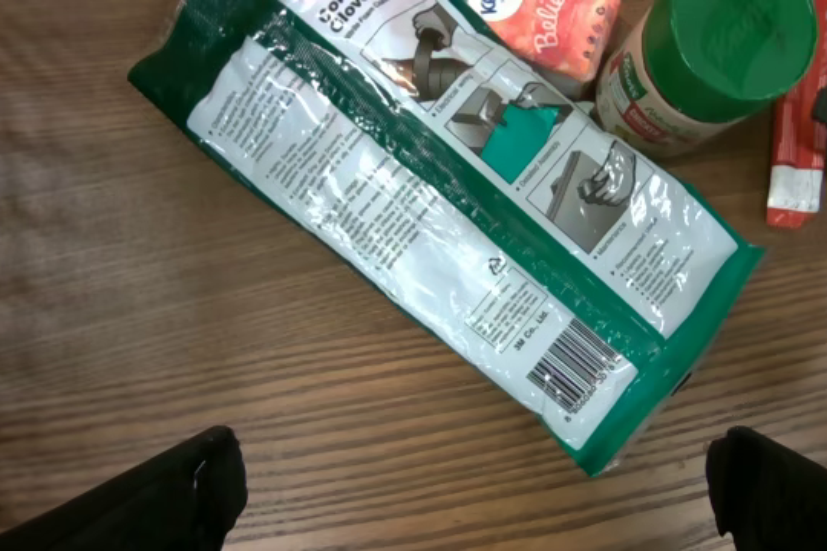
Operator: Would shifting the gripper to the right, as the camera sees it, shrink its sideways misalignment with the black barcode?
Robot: Yes.
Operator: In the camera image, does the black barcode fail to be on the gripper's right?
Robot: No.
